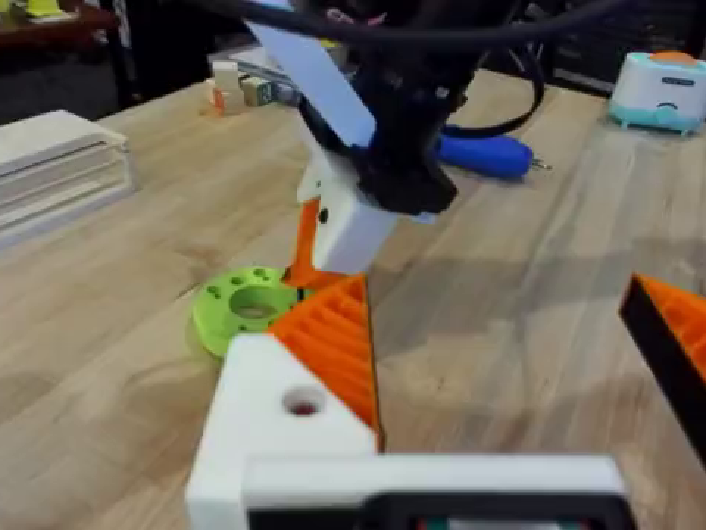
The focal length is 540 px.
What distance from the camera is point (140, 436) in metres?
0.32

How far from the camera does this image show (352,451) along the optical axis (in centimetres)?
12.0

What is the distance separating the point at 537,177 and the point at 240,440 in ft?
1.89

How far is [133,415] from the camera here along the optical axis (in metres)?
0.33

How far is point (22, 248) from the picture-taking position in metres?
0.46

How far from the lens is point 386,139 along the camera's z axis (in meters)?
0.29

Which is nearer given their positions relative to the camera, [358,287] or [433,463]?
[433,463]

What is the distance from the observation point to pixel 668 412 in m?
0.36

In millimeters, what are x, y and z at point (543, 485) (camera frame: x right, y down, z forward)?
(35, 41, 98)

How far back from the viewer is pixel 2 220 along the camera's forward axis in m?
0.47

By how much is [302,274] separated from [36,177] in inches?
11.65

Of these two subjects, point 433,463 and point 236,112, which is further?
point 236,112

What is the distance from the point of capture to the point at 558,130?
746 mm

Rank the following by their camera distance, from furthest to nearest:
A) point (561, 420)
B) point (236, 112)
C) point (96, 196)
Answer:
1. point (236, 112)
2. point (96, 196)
3. point (561, 420)

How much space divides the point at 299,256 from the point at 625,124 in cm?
64.5

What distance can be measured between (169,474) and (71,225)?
0.28 m

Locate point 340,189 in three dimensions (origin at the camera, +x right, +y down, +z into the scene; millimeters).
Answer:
(-7, -42, 298)

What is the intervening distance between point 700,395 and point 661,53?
78.7 cm

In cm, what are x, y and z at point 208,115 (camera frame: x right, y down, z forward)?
(-18.7, -19.4, 70.7)

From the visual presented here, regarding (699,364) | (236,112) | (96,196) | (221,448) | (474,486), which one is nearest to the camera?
(474,486)

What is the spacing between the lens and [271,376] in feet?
0.46

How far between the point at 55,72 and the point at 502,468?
3.75 metres

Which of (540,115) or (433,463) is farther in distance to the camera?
(540,115)
